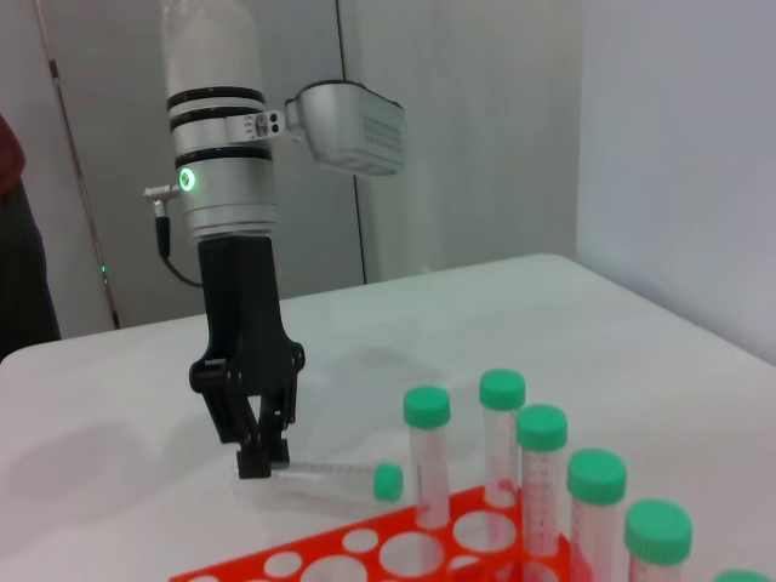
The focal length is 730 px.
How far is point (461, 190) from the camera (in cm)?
150.7
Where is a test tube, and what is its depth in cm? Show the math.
Location: (658, 528)
Edge pixels: (625, 540), (690, 540)
Apparent size = 690 - 625 = 65 px
True size ≈ 2.0 cm
Depth = focal length · true size / apparent size = 730 · 2.0 / 65 = 22.5 cm
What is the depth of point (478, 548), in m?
0.343
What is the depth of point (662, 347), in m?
0.633
